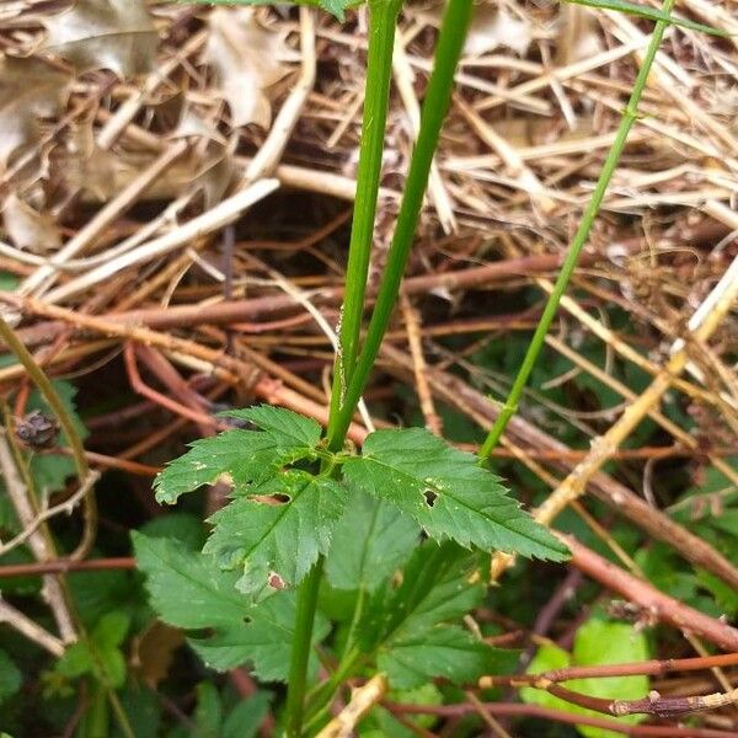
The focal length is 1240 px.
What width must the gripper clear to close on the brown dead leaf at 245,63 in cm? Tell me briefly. I'd estimate 3.4 cm.
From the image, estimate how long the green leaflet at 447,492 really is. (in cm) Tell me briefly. My estimate is 6.1 cm.
